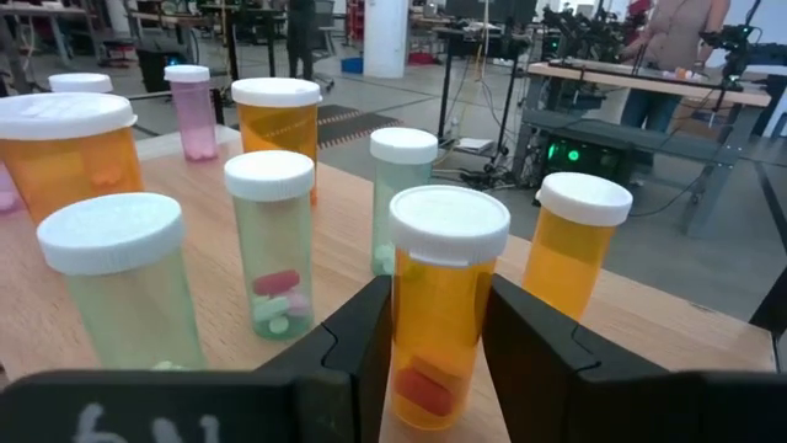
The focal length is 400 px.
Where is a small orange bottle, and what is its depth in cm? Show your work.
Position in the image: (585, 202)
Opposite edges: (537, 225), (604, 255)
Size in the image = √((604 - 537)² + (255 - 225)²) = 73 px
Physical size ≈ 2.4 cm
Distance from the camera = focal length × physical size / size in the image = 400 × 2.4 / 73 = 13.2 cm
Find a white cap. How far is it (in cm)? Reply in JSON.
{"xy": [113, 233], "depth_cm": 8.7}
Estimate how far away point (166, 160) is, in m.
0.282
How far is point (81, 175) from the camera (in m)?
0.145
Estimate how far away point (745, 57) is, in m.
1.924
